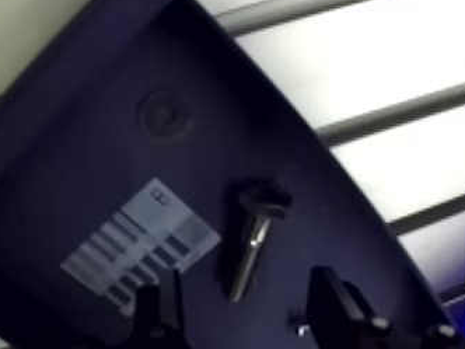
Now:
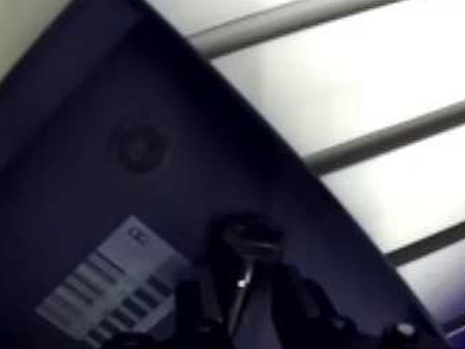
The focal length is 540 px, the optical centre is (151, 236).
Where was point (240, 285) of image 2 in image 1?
[252, 244]
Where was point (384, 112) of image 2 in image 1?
[387, 92]
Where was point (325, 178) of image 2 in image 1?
[334, 149]
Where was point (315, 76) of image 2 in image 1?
[325, 56]
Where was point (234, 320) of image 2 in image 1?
[246, 277]
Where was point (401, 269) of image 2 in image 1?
[401, 239]
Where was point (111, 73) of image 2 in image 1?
[141, 47]
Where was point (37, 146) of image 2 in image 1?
[70, 111]
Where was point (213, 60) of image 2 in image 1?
[237, 38]
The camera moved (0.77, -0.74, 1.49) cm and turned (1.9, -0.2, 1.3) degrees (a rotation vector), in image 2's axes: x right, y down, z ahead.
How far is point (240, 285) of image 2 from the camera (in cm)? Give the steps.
Same point in image 1: (252, 244)
Lens distortion: small
Corrected for the turn = (252, 244) rotated by (-1.9, 0.2, -1.3) degrees = (254, 260)
Shift in y = 260 - 285 = -25 px
Pixels from centre = 260 - 236 = 24 px
Depth = (focal length * move down - pixels from centre * move ahead) / shift = (540 * (-0.74) - 24 * 1.49) / (-25) = (-399.6 - 35.76) / (-25) = -435.36 / (-25) = 17.4 cm
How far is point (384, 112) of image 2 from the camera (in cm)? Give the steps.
Same point in image 1: (387, 92)
Lens distortion: too large to triangulate
Depth by eye ≈ 16.4 cm
